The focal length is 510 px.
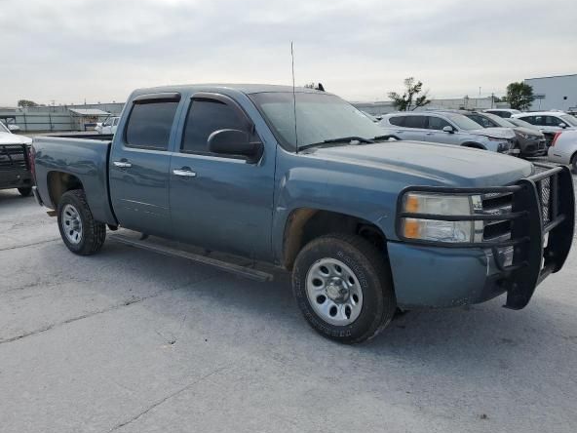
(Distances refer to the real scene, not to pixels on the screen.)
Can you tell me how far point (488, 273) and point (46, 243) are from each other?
584 centimetres

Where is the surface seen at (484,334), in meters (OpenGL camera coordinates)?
(1.52, -0.92, -3.93)

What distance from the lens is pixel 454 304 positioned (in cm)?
330

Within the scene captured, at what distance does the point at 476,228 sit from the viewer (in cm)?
323

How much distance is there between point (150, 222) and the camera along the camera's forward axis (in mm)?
5107

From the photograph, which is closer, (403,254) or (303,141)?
(403,254)

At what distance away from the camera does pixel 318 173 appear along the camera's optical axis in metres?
3.73

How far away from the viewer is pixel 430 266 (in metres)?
3.22

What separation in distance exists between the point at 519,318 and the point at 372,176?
75.1 inches

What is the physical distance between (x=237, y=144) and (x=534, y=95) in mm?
61067

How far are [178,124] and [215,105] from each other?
0.46 metres

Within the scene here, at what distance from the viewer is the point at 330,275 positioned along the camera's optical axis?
3771 mm

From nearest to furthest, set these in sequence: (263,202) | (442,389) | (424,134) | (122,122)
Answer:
1. (442,389)
2. (263,202)
3. (122,122)
4. (424,134)

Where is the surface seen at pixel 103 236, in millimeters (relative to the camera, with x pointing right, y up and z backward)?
(-2195, -238, -6096)

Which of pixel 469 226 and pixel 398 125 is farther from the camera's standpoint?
pixel 398 125

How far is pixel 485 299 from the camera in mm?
3360

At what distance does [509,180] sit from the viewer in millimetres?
3589

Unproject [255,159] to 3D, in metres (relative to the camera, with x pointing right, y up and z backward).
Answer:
(-0.26, 0.46, -4.12)

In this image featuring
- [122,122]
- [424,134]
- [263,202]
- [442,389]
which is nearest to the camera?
[442,389]

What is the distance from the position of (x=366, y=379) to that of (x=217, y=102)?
269cm

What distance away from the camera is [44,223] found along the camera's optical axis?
27.0 feet

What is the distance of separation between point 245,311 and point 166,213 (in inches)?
48.7

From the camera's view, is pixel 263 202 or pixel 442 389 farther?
pixel 263 202
